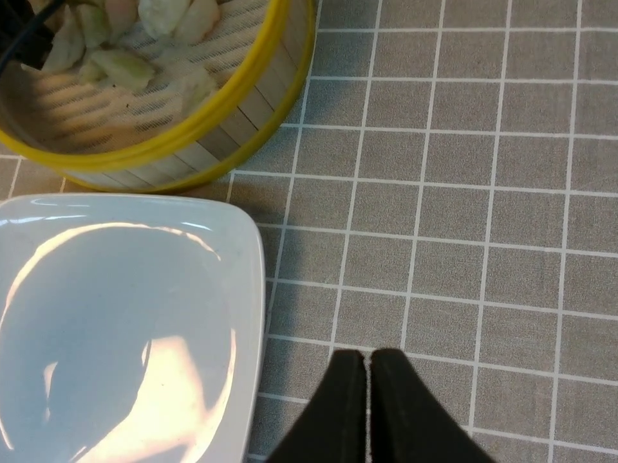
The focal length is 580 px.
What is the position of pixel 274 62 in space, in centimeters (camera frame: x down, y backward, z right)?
(-11.3, -39.7, -2.3)

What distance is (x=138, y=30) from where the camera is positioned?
18.09 inches

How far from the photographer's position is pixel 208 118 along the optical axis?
38.0 centimetres

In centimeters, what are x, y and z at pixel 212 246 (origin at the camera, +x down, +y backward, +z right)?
(1.1, -42.3, -6.9)

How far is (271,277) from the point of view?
0.415 meters

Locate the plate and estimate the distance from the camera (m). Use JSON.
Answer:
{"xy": [116, 205], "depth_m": 0.444}

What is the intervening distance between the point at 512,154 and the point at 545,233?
0.059 m

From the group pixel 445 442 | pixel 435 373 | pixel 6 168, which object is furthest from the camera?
pixel 6 168

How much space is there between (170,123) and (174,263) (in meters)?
0.102

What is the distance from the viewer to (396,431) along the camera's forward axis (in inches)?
3.30

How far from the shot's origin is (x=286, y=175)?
1.415 feet

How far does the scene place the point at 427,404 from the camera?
0.294ft

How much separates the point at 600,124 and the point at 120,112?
341mm

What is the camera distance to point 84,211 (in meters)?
0.453

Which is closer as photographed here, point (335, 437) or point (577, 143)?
point (335, 437)

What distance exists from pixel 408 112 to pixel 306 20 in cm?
10.0

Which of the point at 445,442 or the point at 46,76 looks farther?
the point at 46,76

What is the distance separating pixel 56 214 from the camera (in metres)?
0.458
